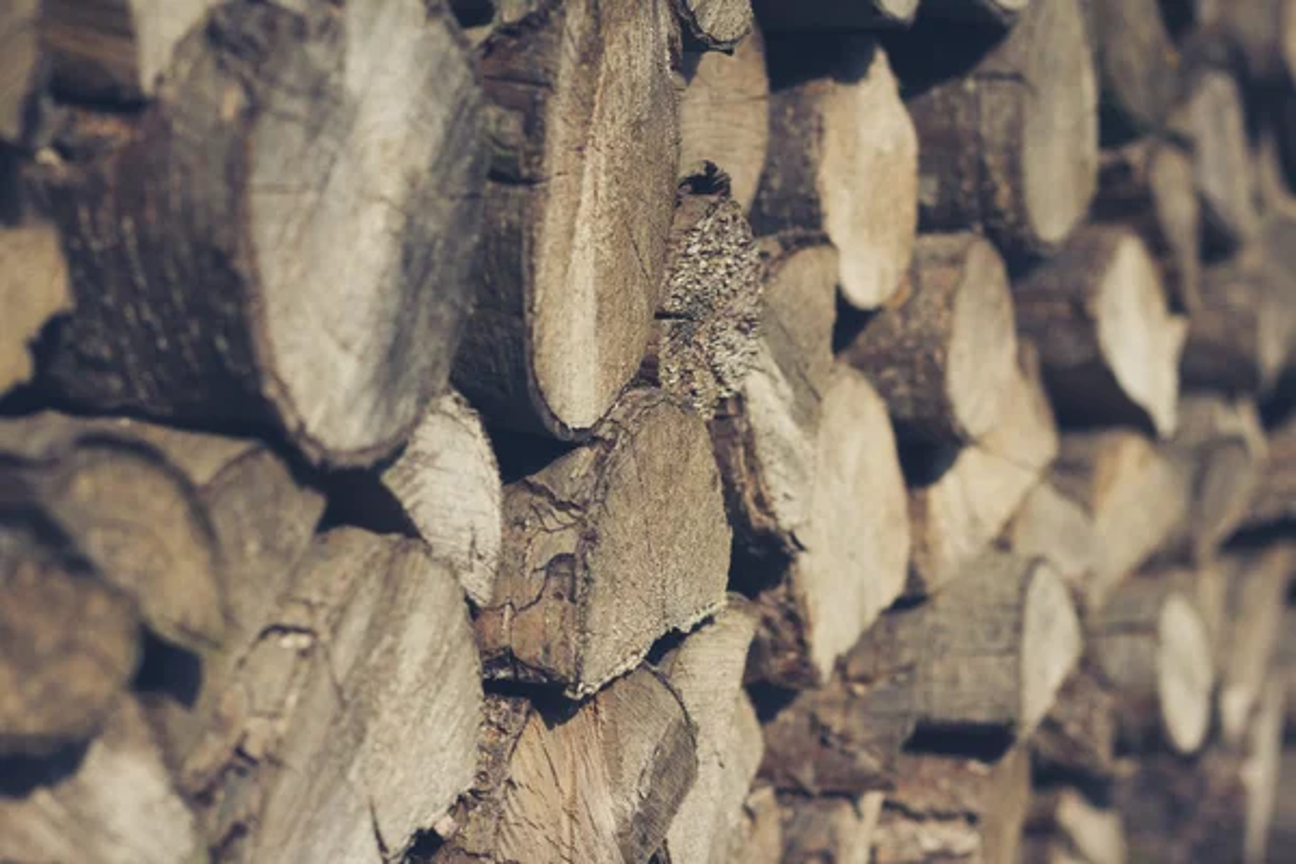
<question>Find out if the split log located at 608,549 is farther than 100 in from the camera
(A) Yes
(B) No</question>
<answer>(B)</answer>
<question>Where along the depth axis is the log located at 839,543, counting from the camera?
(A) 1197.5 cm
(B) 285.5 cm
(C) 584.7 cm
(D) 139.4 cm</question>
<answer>(D)</answer>
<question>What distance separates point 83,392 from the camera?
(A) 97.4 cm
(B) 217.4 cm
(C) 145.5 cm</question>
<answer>(A)</answer>
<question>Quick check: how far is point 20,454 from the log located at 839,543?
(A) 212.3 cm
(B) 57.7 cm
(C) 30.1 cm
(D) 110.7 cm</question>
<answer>(B)</answer>
